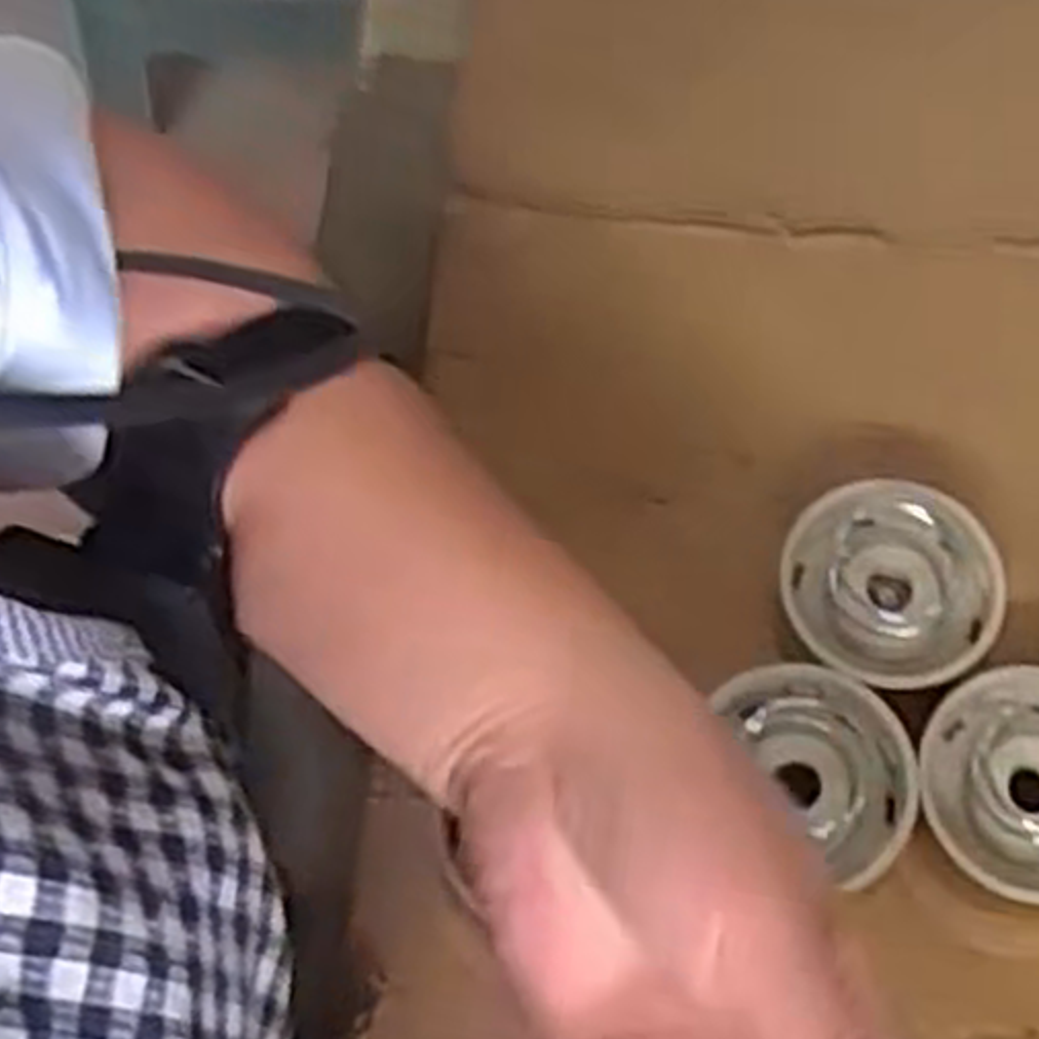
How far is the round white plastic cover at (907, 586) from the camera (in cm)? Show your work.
Edge pixels: (779, 586), (1006, 586)
True span ≈ 7.1 cm
Span in pixels = 1006 - 779 = 227 px
Focal length ≈ 1570 px
Depth = focal length * true span / span in pixels = 1570 * 7.1 / 227 = 49.1 cm
